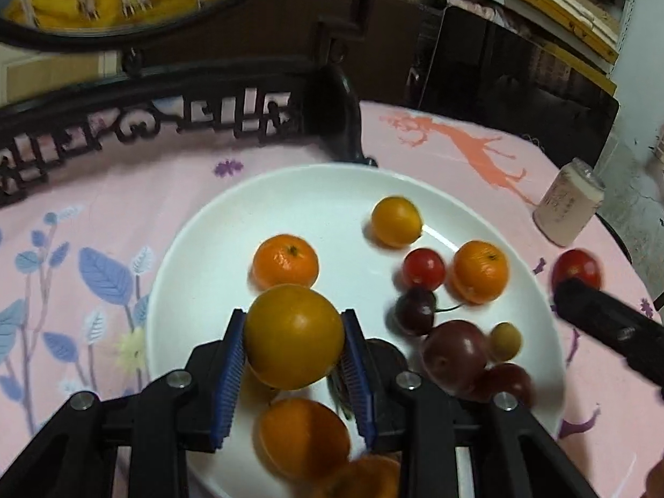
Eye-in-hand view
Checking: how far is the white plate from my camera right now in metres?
0.192
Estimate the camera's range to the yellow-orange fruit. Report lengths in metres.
0.100
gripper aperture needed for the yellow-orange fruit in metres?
0.035
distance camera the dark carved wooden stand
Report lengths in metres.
0.235
